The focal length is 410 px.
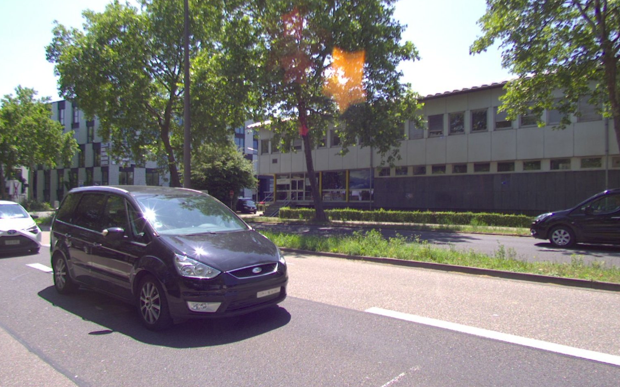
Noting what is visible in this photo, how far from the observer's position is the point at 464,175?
91.9ft

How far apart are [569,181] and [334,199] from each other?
17.7m

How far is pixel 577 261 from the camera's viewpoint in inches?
374

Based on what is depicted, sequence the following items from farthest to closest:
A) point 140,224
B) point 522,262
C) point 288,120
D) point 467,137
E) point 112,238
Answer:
1. point 467,137
2. point 288,120
3. point 522,262
4. point 140,224
5. point 112,238

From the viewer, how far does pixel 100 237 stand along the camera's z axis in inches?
213

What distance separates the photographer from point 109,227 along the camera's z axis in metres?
5.47

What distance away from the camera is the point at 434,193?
29379 mm

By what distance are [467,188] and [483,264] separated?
68.7ft

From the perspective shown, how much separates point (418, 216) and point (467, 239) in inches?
411

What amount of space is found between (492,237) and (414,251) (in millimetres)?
7266

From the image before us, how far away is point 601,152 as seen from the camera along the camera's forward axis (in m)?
22.5

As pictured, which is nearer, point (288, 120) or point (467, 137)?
point (288, 120)

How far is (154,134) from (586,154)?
105 ft

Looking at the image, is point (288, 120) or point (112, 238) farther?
point (288, 120)

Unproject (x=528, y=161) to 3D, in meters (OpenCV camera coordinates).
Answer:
(14.05, -1.96, 26.43)

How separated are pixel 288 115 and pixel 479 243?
16470 millimetres

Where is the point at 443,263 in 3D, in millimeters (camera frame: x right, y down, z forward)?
(2807, 1426, 8603)

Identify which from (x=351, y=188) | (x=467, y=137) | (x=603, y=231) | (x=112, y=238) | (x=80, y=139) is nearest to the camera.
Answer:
(x=112, y=238)

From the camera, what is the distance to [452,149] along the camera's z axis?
28040 mm

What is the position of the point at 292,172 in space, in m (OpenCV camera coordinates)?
(-1.64, -1.90, 38.24)

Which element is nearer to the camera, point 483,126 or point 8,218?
point 8,218

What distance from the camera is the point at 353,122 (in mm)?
19481

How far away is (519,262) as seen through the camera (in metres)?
8.25
